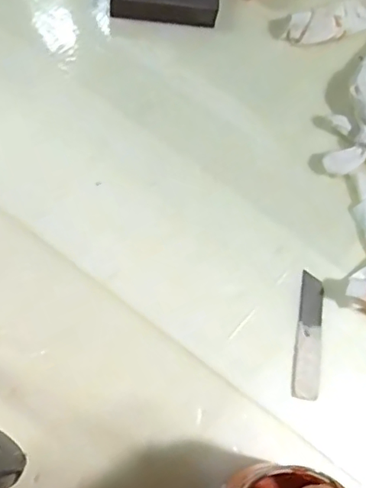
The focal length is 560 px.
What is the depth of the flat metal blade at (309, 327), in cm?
44.5
